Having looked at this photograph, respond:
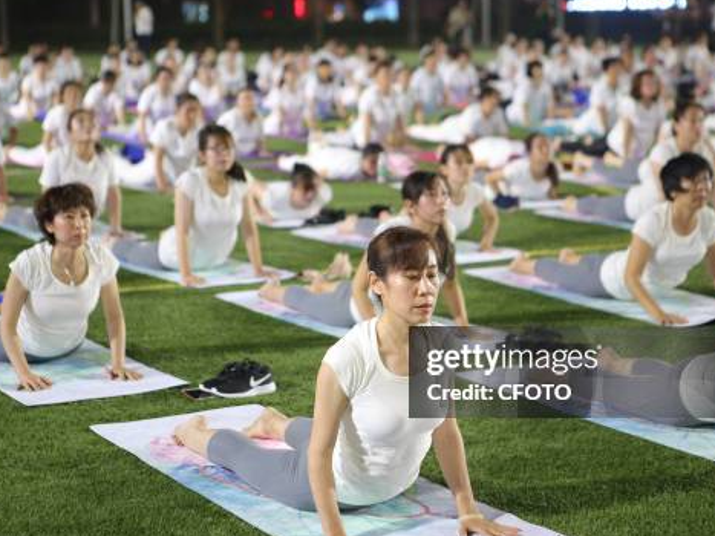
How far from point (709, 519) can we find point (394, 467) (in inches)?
40.4

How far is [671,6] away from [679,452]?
90.0 feet

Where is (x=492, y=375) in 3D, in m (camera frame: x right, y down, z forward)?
(0.59, 0.47, 6.14)

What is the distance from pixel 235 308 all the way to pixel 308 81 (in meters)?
11.2

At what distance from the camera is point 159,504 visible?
4.47 metres

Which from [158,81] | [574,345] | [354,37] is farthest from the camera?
[354,37]

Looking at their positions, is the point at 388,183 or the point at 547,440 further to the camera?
the point at 388,183

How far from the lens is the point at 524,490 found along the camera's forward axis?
183 inches

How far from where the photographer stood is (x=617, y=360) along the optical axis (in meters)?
5.81

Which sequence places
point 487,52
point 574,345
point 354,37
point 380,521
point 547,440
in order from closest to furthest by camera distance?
point 380,521 → point 547,440 → point 574,345 → point 487,52 → point 354,37

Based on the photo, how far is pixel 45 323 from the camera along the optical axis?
610 centimetres

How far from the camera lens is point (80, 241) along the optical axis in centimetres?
581

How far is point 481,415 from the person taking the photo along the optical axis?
5533 mm

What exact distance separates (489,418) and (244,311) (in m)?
2.29

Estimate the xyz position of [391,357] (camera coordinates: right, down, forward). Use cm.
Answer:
(9, 25, 392)

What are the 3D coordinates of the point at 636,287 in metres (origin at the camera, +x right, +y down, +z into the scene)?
(1.38, 0.09, 6.97)

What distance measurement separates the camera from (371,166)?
12.8 m

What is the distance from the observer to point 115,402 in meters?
5.69

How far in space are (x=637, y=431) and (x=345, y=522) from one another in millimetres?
1534

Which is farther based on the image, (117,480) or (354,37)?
(354,37)

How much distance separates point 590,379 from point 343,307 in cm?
167

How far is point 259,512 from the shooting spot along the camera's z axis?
4.39 meters

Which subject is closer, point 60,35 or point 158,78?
point 158,78
